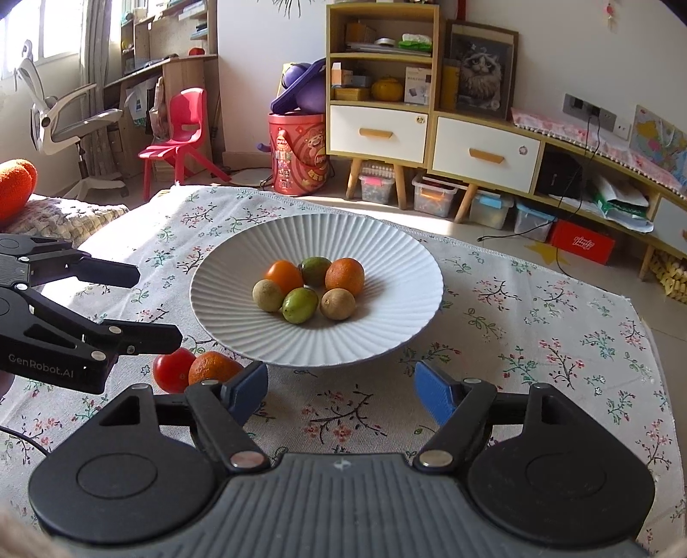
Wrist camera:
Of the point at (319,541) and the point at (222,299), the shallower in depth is the point at (319,541).
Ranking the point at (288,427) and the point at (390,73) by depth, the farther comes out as the point at (390,73).
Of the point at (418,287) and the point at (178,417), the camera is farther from the point at (418,287).
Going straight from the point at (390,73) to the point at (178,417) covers 132 cm.
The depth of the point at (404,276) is 28 cm.
